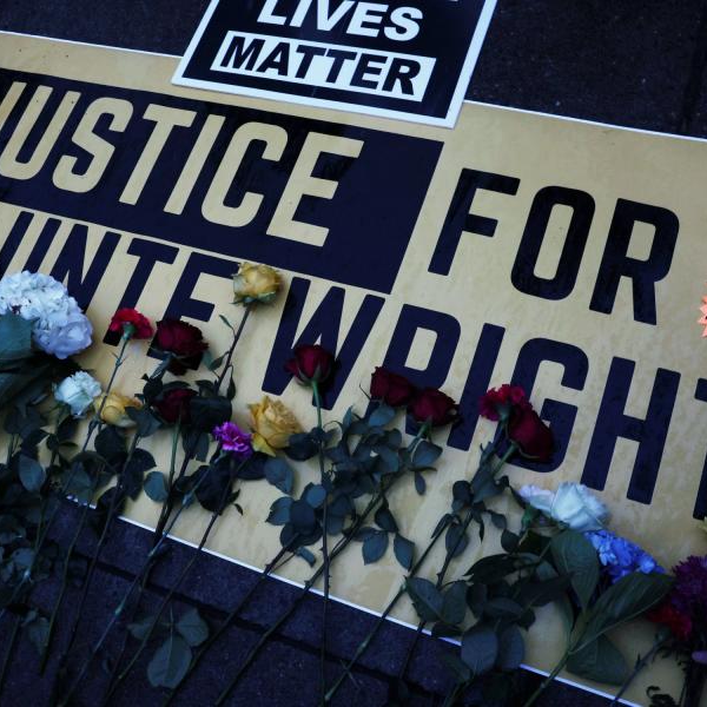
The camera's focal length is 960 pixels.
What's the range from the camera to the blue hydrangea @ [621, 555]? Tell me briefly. It's roughly 112.7 centimeters from the lens.
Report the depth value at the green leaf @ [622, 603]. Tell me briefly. Its depth is about 109.5 centimeters.
